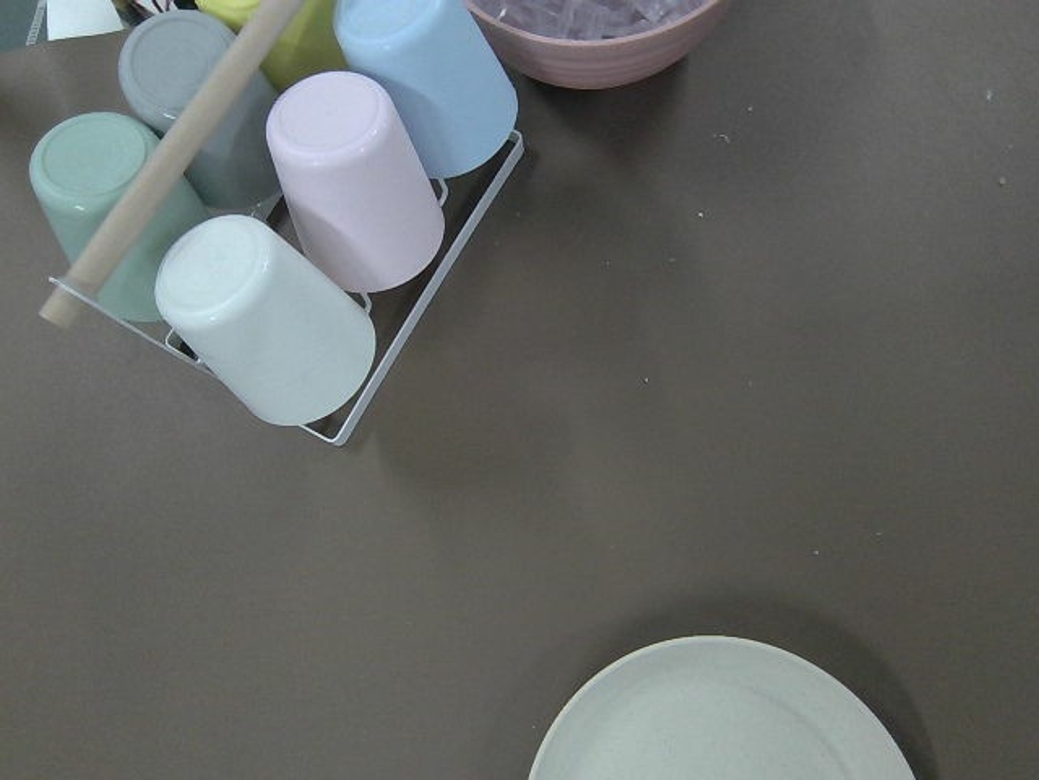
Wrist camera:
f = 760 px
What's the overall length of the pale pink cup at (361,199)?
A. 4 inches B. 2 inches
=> A.
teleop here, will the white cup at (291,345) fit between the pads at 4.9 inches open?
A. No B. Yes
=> B.
